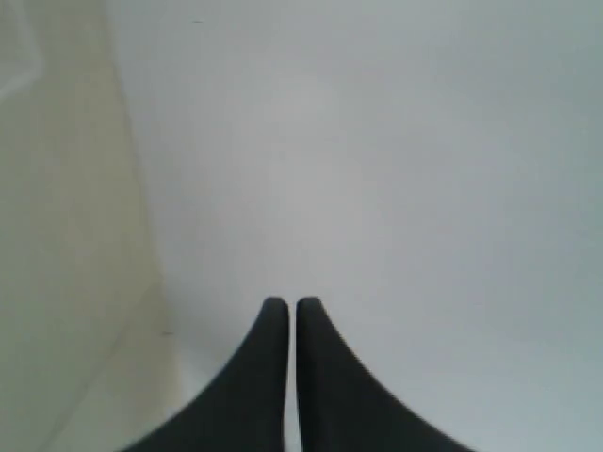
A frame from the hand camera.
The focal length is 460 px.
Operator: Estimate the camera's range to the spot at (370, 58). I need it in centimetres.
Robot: Looks like 41.9 centimetres.
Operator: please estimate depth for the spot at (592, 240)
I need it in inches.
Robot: Estimated at 17.5 inches.
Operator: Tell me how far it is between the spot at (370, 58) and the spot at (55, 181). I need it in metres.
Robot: The distance is about 0.311 metres.
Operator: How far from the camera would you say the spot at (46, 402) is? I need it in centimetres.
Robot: Looks like 47.6 centimetres.
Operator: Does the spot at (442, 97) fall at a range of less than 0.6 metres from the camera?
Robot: Yes.
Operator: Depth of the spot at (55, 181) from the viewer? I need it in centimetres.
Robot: Maybe 43.4 centimetres.
